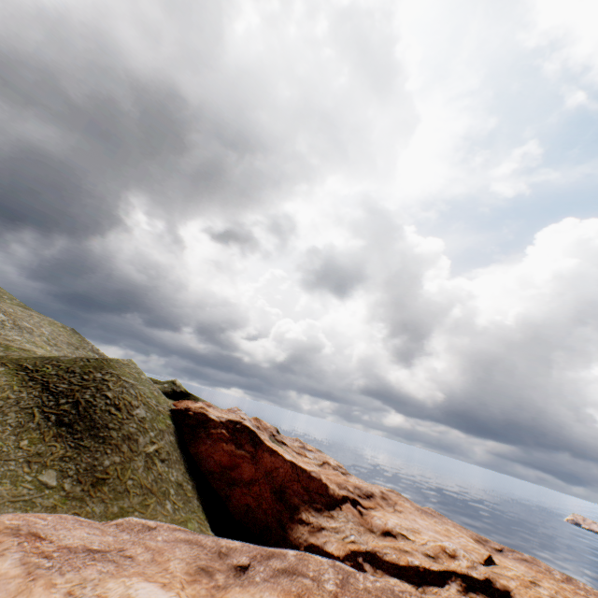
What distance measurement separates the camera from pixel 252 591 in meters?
19.0

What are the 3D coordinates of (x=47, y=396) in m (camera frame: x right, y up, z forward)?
(-23.94, -9.28, 28.42)

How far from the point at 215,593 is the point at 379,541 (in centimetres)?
2456

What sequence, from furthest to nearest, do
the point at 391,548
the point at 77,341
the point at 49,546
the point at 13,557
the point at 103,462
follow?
the point at 77,341, the point at 391,548, the point at 103,462, the point at 49,546, the point at 13,557

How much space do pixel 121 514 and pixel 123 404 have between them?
1200 centimetres

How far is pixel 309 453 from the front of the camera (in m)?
57.3

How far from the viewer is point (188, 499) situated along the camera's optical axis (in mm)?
29062

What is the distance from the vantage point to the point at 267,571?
20719 mm

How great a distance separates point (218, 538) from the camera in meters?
22.8

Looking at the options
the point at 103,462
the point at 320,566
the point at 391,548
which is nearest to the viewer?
the point at 320,566

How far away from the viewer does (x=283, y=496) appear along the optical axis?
3562cm

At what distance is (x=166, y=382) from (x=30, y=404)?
3271cm

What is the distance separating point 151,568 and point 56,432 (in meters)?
15.5

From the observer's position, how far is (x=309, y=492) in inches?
1481

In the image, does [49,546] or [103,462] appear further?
[103,462]

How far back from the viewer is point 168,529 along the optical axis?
2186cm

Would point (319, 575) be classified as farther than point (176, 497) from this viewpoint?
No

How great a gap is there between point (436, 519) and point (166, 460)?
43582 mm

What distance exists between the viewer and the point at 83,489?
2294 centimetres

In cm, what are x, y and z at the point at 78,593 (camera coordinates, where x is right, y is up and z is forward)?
(-1052, -1403, 1423)

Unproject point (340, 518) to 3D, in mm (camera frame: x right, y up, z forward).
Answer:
(5154, -27160, 37062)

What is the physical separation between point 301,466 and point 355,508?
32.6 feet

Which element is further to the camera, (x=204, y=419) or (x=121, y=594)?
(x=204, y=419)
